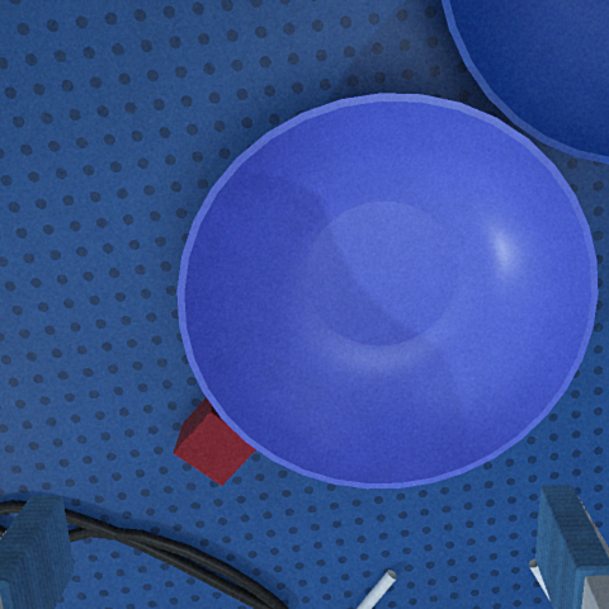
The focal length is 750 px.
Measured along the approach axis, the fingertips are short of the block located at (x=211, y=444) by 20.1 cm.
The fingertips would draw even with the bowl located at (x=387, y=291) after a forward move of 22.9 cm.
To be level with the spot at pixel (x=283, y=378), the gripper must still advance 21.3 cm.
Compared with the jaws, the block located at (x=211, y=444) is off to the left.
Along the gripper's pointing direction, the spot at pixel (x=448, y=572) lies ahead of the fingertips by 24.0 cm.
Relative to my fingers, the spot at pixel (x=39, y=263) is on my left.
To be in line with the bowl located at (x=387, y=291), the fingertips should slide 2.7 cm right.
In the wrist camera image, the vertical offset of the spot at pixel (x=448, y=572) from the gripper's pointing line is 20.5 cm down.
